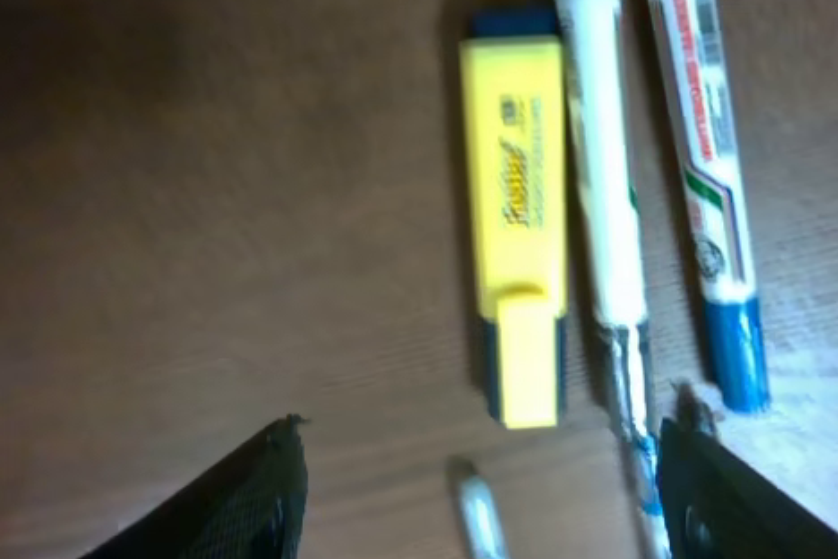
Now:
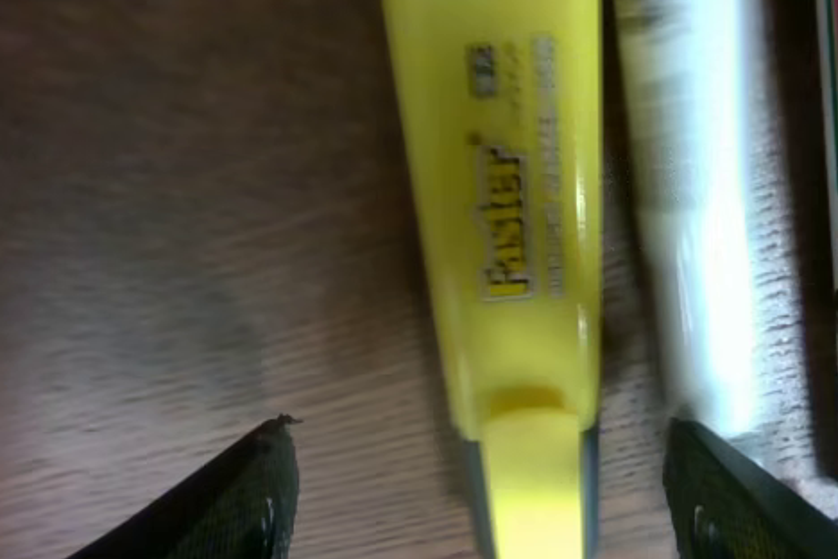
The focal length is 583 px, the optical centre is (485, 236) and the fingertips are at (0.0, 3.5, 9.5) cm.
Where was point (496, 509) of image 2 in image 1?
[503, 362]
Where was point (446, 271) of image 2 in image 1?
[484, 212]
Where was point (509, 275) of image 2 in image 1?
[517, 217]
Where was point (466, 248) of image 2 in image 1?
[494, 199]
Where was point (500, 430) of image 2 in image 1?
[508, 306]
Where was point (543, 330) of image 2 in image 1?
[532, 248]
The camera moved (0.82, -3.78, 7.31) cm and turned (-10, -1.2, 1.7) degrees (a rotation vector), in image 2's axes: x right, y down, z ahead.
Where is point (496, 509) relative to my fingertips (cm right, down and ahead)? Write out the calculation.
In image 1: (503, 362)
Lens distortion: small
Without the rotation = (503, 362) rotated by (10, 1.2, -1.7) degrees = (517, 258)
Parallax in y = 258 - 509 = -251 px
Pixels from centre = 258 - 236 = 22 px
Depth = (focal length * move down - pixels from centre * move ahead) / parallax = (583 * (-3.78) - 22 * 7.31) / (-251) = (-2203.74 - 160.82) / (-251) = -2364.56 / (-251) = 9.4 cm
Right of the camera = (x - centre x) * depth / focal length = (496 - 485) * 9.4 / 583 = 0.2 cm
Down from the camera = (y - centre y) * depth / focal length = (509 - 236) * 9.4 / 583 = 4.4 cm
Offset = (right, down, depth) - fingertips = (0.2, 4.4, 9.4) - (0.0, 3.5, 9.5) = (0.2, 0.9, -0.1) cm
Is that point where the fingertips would close? yes
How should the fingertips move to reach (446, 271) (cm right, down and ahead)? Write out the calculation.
In image 1: (484, 212)
Lens distortion: small
Without the rotation = (484, 212) rotated by (10, 1.2, -1.7) degrees = (494, 108)
Parallax in y = 108 - 271 = -163 px
Pixels from centre = 108 - 236 = -128 px
Depth = (focal length * move down - pixels from centre * move ahead) / parallax = (583 * (-3.78) - (-128) * 7.31) / (-163) = (-2203.74 - (-935.68)) / (-163) = -1268.06 / (-163) = 7.8 cm
Right of the camera = (x - centre x) * depth / focal length = (446 - 485) * 7.8 / 583 = -0.5 cm
Down from the camera = (y - centre y) * depth / focal length = (271 - 236) * 7.8 / 583 = 0.5 cm
Offset = (right, down, depth) - fingertips = (-0.5, 0.5, 7.8) - (0.0, 3.5, 9.5) = (-0.5, -3.0, -1.7) cm
Is that point where the fingertips would close? no
